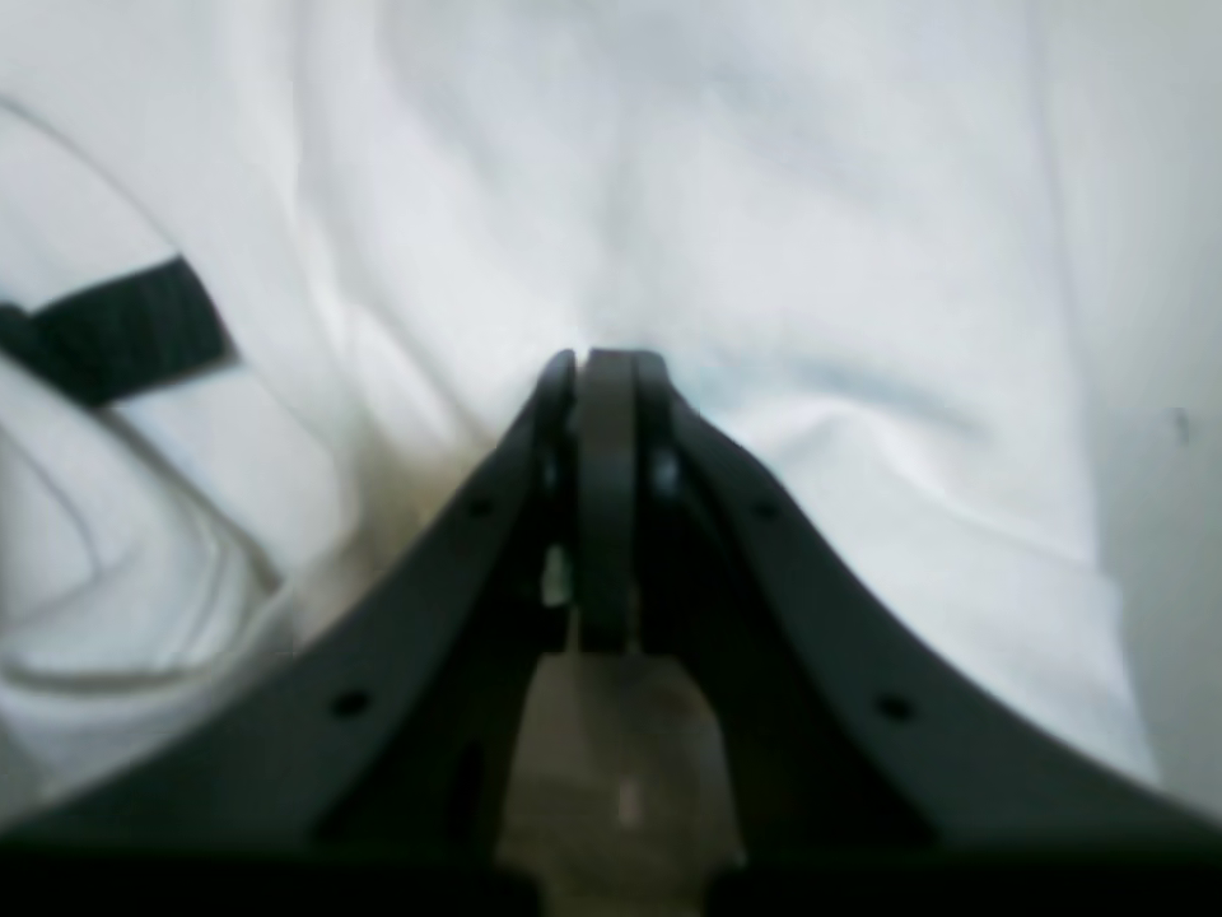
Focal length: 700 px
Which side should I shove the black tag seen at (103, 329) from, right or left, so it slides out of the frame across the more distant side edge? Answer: left
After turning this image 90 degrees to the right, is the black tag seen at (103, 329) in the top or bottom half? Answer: top
